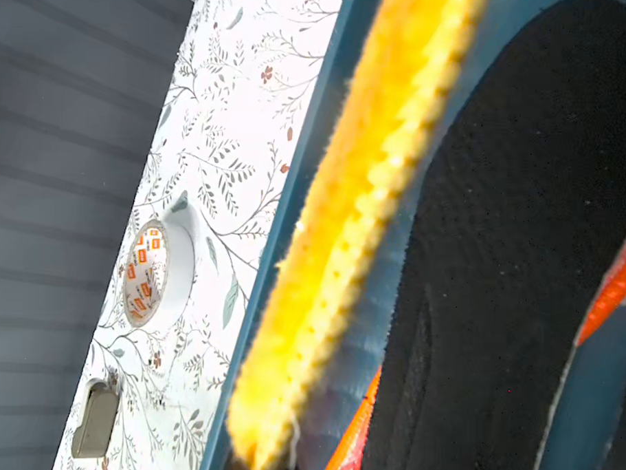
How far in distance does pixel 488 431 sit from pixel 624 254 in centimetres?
6.9

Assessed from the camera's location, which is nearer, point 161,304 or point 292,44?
point 292,44

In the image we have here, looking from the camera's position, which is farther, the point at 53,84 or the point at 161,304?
the point at 53,84

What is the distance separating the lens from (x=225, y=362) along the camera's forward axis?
1.081 feet

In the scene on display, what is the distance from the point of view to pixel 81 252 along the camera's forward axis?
56.3cm

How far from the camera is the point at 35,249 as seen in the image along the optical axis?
52.9 centimetres

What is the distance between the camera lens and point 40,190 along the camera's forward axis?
1.684 ft

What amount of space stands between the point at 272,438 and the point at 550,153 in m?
0.137

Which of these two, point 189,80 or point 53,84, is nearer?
point 189,80

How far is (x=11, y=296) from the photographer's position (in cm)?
52.6

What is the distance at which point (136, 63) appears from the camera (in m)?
0.540

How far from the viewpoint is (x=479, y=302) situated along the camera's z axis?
0.576 ft

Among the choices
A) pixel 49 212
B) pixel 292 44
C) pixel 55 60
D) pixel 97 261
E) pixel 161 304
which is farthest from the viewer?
pixel 97 261

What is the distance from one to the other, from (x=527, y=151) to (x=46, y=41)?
51.1 centimetres

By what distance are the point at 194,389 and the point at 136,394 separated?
0.100 meters

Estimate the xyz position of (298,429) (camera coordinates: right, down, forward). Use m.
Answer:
(-0.003, 0.029, 0.077)

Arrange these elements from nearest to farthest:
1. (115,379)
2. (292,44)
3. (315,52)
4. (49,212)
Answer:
(315,52) → (292,44) → (115,379) → (49,212)

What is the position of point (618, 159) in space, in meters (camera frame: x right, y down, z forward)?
(0.093, -0.022, 0.152)

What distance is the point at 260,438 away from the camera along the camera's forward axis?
0.078m

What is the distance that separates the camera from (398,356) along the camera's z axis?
199mm

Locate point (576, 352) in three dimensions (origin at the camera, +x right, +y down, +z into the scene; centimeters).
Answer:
(8.8, 3.7, 17.0)

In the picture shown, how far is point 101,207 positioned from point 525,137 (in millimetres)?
521

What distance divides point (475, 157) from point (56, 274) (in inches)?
21.13
